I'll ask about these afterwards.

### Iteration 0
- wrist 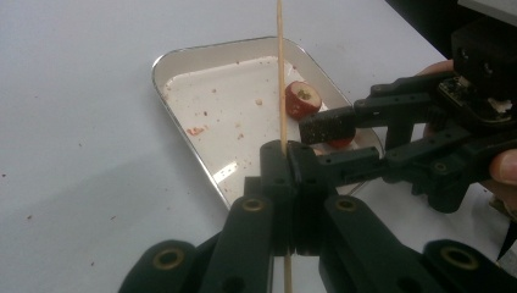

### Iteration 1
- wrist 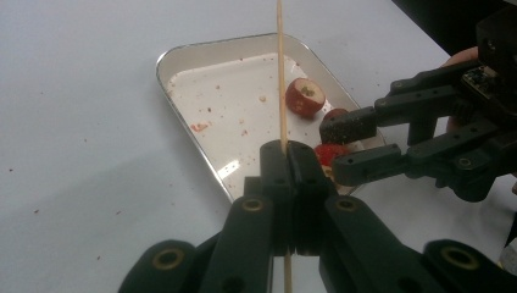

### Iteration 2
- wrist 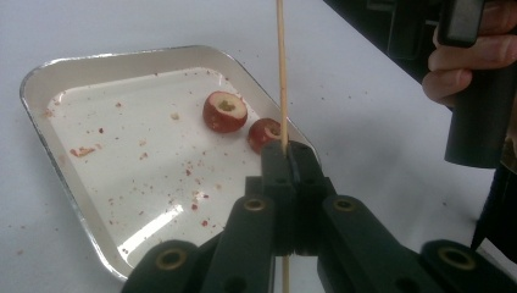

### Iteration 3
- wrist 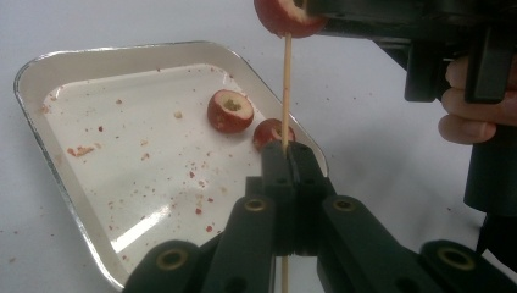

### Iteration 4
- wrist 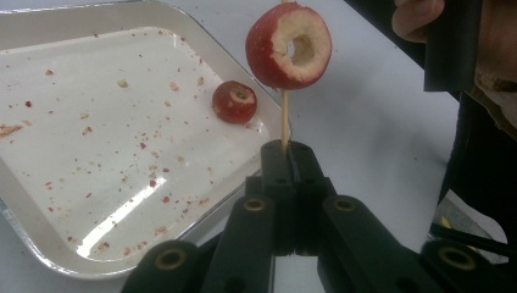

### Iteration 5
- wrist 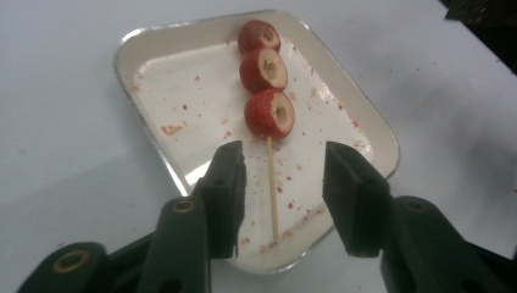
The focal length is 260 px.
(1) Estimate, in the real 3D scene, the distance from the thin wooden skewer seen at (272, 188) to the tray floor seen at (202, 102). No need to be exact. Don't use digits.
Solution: seven centimetres
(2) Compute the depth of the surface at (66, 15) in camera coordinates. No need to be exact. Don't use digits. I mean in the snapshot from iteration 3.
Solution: nineteen centimetres
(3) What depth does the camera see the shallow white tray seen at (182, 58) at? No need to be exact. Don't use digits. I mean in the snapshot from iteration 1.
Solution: nineteen centimetres
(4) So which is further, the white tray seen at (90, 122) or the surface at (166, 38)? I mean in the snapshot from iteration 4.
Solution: the surface at (166, 38)
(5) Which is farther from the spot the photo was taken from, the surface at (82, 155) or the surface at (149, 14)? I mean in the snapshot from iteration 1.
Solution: the surface at (149, 14)
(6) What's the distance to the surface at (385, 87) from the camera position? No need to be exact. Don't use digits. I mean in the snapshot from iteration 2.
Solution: thirty-six centimetres
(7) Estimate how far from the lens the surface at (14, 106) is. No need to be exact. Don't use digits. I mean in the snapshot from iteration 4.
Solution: thirteen centimetres
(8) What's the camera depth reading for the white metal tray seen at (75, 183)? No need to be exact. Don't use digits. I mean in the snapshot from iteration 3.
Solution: thirteen centimetres
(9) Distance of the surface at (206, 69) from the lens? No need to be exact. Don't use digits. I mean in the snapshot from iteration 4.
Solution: twenty centimetres
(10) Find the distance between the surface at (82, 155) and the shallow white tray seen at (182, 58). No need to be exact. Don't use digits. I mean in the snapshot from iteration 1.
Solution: nine centimetres
